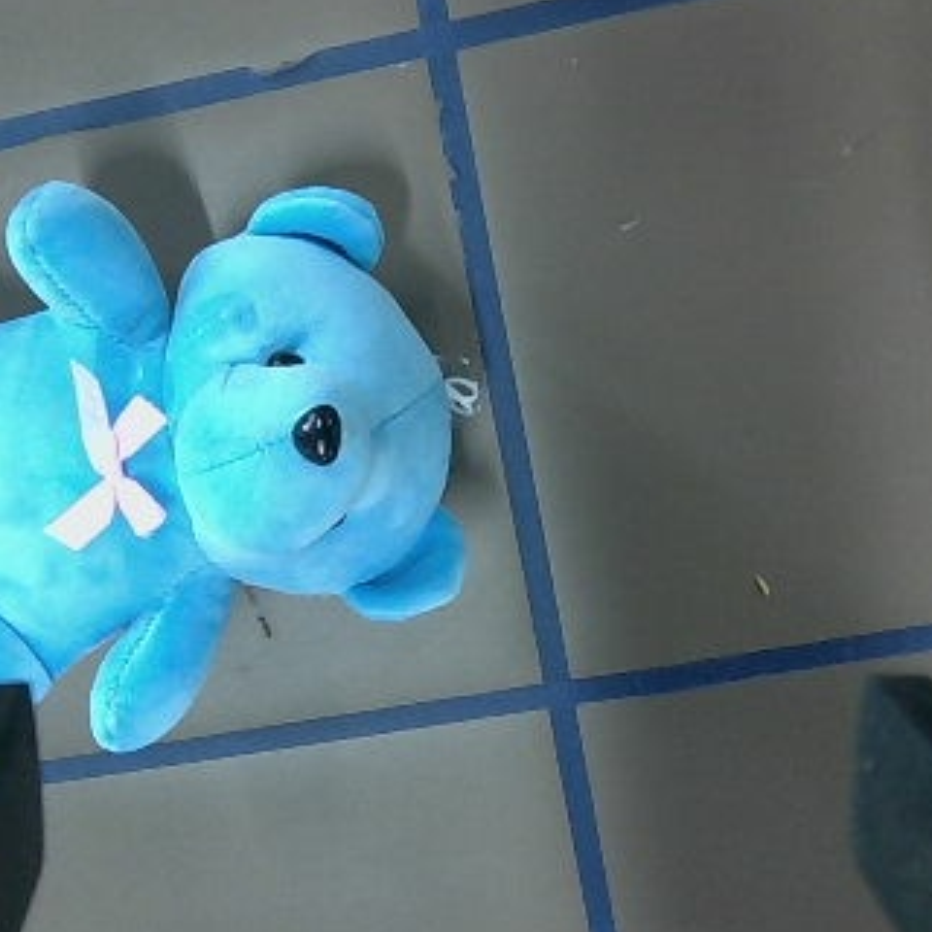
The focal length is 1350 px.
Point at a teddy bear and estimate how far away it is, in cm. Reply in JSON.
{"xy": [149, 458], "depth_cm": 41.6}
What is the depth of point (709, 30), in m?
0.438
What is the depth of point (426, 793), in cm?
48.7
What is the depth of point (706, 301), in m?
0.452
